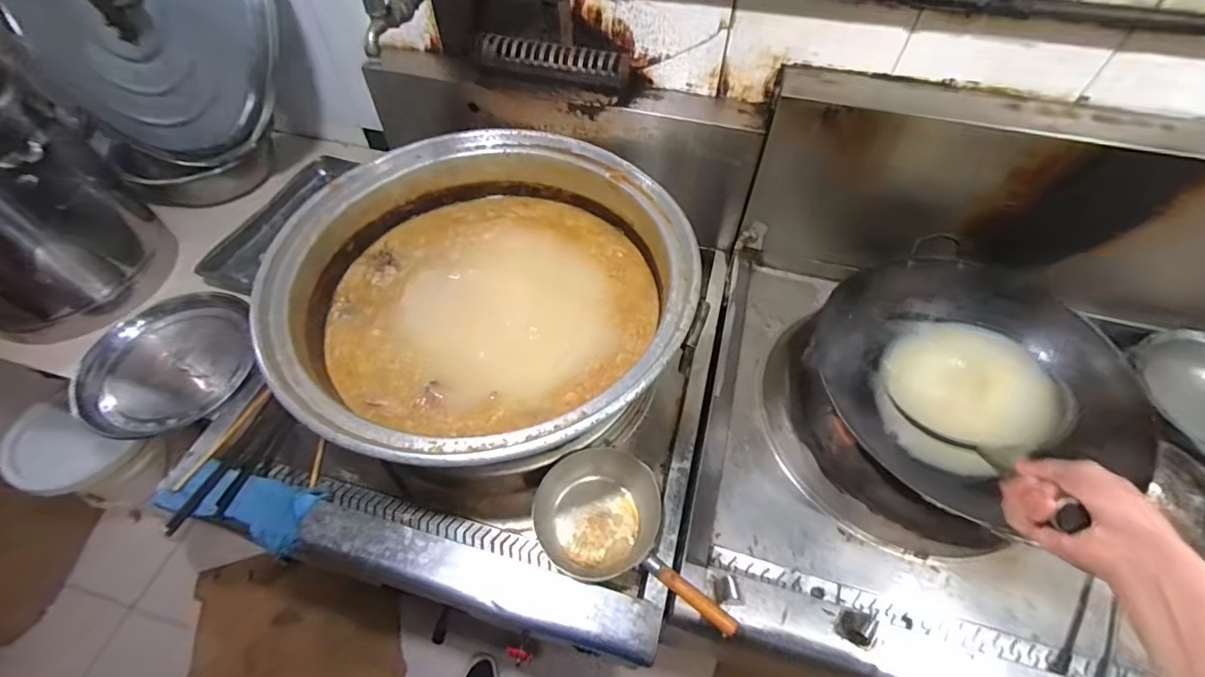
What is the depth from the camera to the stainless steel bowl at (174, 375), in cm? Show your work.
Edges: (72, 411), (249, 323)
Actual size across the line of sight ≈ 37.8 cm
Size in the image = √((249 − 72)² + (411 − 323)²) = 198 px
Focal length ≈ 510 px
Distance from the camera = focal length × actual size / size in the image = 510 × 37.8 / 198 = 97.4 cm
